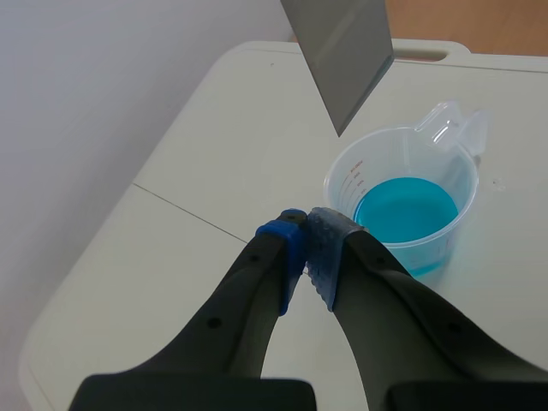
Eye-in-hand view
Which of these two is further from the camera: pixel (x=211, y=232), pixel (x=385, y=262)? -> pixel (x=211, y=232)
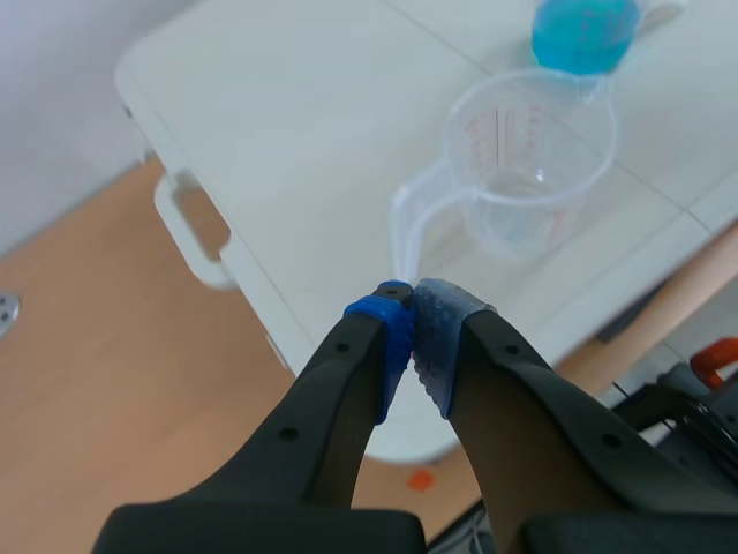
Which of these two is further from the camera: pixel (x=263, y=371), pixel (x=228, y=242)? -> pixel (x=263, y=371)
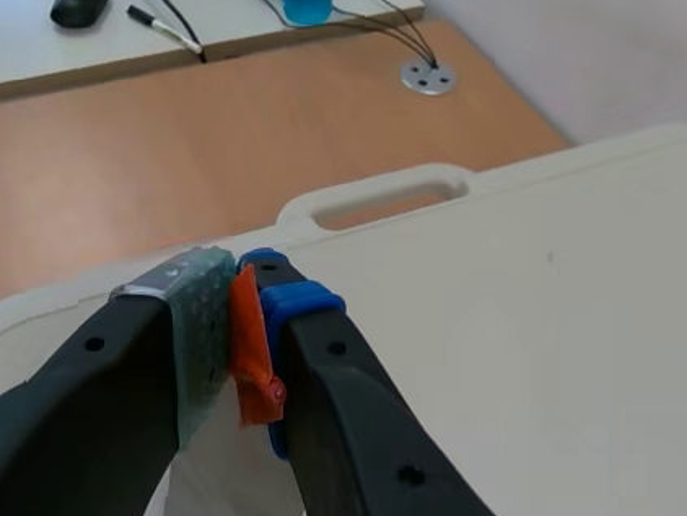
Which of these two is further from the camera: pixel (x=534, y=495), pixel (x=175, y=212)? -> pixel (x=175, y=212)
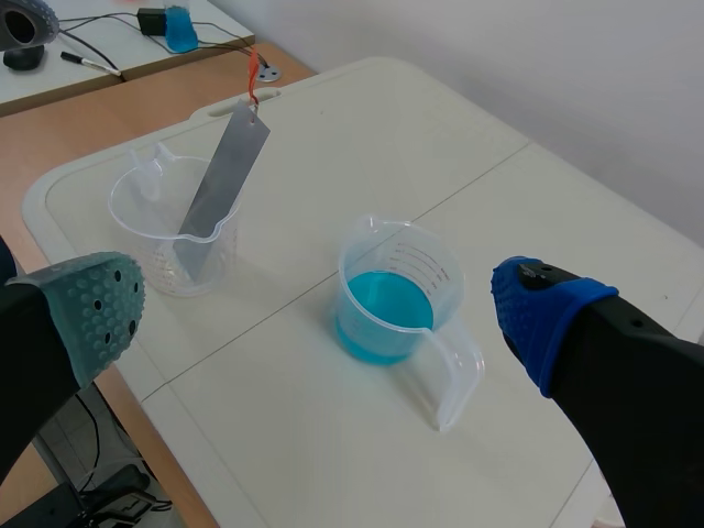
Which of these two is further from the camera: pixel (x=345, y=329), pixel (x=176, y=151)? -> pixel (x=176, y=151)
